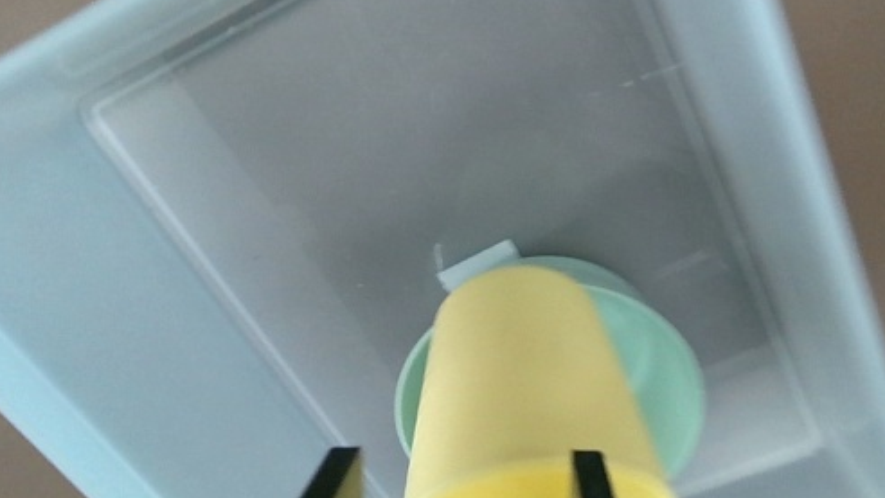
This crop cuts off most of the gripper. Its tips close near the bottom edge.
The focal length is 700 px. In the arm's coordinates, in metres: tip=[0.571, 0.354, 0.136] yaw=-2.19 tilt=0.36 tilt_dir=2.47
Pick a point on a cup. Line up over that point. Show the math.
Cup: pixel (511, 374)
Spot straight below the gripper: (490, 222)
Gap right in the image ≈ 0.010 m
Gap up in the image ≈ -0.009 m
Image right, in the arm's axes = (cos(yaw), sin(yaw)) = (cos(-2.19), sin(-2.19)) = (-0.580, -0.814)
Image up, in the arm's axes = (-sin(yaw), cos(yaw)) = (0.814, -0.580)
Move = gap right · image right + gap up · image up = 0.010 · (-0.580, -0.814) + (-0.009) · (0.814, -0.580) = (-0.013, -0.003) m
New position = tip + move = (0.571, 0.354) + (-0.013, -0.003) = (0.558, 0.351) m
Distance to move = √((-0.013)² + (-0.003)²) = 0.013 m
Already lined up (within 0.02 m)? 0.013 < 0.02, so yes
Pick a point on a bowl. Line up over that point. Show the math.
Bowl: pixel (671, 365)
Spot straight below the gripper: (490, 222)
Gap right in the image ≈ 0.076 m
Gap up in the image ≈ -0.054 m
Image right, in the arm's axes = (cos(yaw), sin(yaw)) = (cos(-2.19), sin(-2.19)) = (-0.580, -0.814)
Image up, in the arm's axes = (-sin(yaw), cos(yaw)) = (0.814, -0.580)
Move = gap right · image right + gap up · image up = 0.076 · (-0.580, -0.814) + (-0.054) · (0.814, -0.580) = (-0.088, -0.031) m
New position = tip + move = (0.571, 0.354) + (-0.088, -0.031) = (0.483, 0.323) m
Distance to move = √((-0.088)² + (-0.031)²) = 0.093 m
Already lined up (within 0.02 m)? 0.093 ≥ 0.02, so no
